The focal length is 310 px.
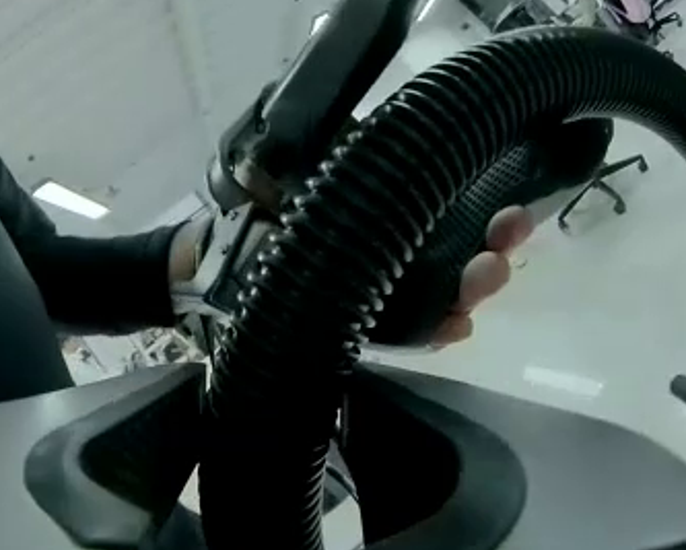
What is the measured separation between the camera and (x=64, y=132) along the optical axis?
1735 millimetres

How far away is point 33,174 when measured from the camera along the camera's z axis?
1.787 metres

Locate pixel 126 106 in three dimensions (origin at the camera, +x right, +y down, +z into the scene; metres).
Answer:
(-1.872, -1.449, 2.044)

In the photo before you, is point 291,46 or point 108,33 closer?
point 108,33

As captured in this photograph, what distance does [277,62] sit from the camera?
10.483 feet

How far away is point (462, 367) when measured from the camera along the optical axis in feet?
5.161

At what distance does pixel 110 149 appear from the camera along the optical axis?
2.342 metres

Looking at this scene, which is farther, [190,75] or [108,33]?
[190,75]

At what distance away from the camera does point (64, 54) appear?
3.892 ft

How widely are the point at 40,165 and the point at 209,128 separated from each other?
206.9cm

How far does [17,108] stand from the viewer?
3.925ft

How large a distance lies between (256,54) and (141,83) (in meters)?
1.392

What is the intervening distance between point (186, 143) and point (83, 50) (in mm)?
2069

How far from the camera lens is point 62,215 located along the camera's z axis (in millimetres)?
2509

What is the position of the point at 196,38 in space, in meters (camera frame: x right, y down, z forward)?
(-1.058, -1.794, 1.762)

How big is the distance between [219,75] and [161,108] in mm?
716

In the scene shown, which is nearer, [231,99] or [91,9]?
[91,9]

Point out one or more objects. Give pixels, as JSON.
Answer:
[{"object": "ribbed black plastic vacuum hose", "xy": [297, 289]}]
